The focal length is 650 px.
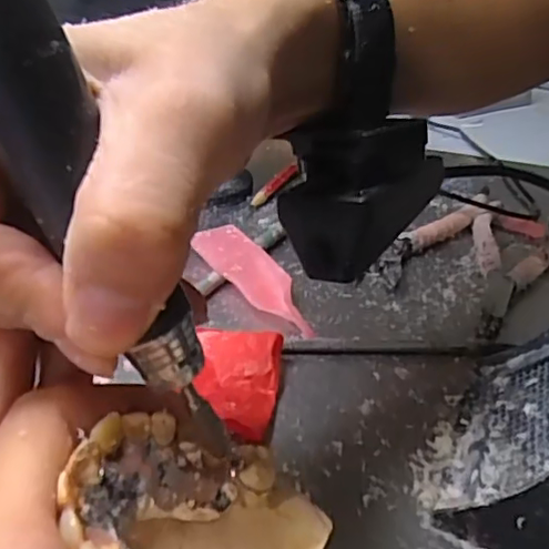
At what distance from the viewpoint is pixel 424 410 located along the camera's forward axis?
0.272 meters

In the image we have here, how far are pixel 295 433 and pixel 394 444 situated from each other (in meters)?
0.037

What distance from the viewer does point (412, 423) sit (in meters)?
0.267

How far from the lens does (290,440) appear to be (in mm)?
253

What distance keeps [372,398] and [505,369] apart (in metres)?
0.057

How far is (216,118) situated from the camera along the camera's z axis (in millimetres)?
125

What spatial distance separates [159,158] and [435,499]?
0.168 m

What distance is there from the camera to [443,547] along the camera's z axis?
22.4 centimetres

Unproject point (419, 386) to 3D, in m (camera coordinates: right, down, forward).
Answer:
(0.061, 0.045, 0.284)

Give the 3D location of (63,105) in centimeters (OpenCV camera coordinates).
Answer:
(-4.0, -3.2, 11.9)

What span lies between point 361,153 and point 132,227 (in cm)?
10.6

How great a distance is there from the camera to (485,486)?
0.763 feet

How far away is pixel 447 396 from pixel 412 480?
0.049 meters

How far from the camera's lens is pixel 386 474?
24.5cm

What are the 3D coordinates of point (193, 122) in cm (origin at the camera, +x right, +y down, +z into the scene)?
(-1.6, -3.0, 12.1)

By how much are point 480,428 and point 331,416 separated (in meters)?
0.056

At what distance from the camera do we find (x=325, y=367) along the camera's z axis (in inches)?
11.36

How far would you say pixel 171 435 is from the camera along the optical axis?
0.152 m
